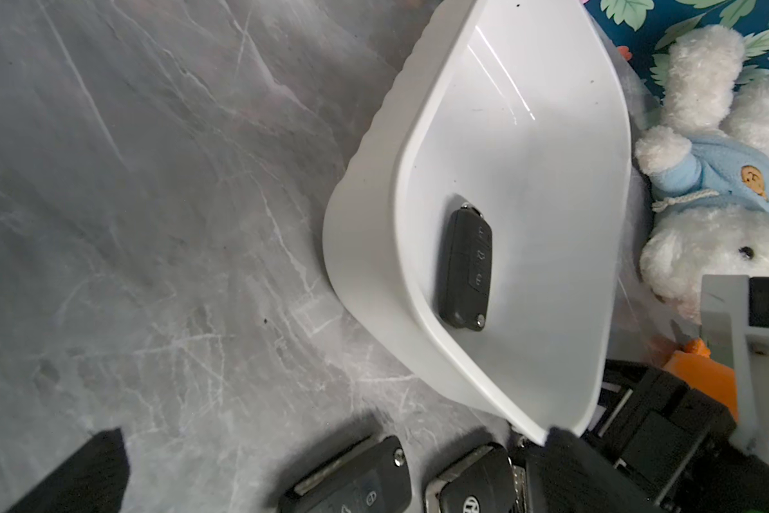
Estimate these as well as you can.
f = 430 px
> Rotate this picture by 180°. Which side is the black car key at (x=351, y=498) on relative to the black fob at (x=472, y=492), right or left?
Right
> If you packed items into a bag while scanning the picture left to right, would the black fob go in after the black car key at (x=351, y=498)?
Yes
